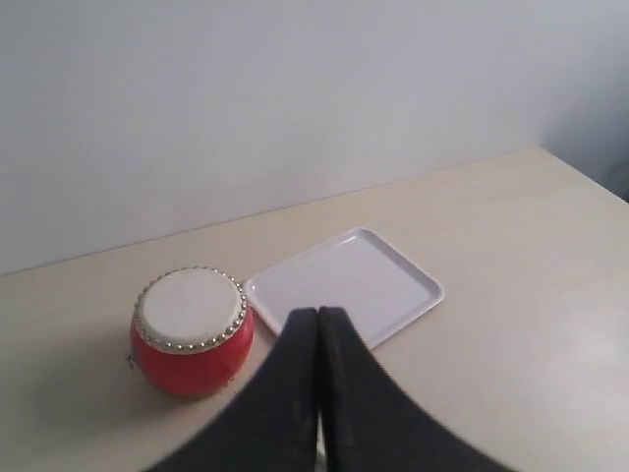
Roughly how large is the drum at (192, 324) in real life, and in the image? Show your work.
Real size ≈ 14.5 cm
Opposite edges: (192, 267), (192, 397)
Size in the image = 397 - 267 = 130 px
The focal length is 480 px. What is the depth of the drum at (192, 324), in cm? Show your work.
Depth = focal length · real size / size in the image = 480 · 14.5 / 130 = 53.5 cm
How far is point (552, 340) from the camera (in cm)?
68.1
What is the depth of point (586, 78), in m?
1.045
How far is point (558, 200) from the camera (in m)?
0.959
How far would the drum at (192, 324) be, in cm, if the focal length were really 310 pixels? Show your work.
Depth = focal length · real size / size in the image = 310 · 14.5 / 130 = 34.6 cm
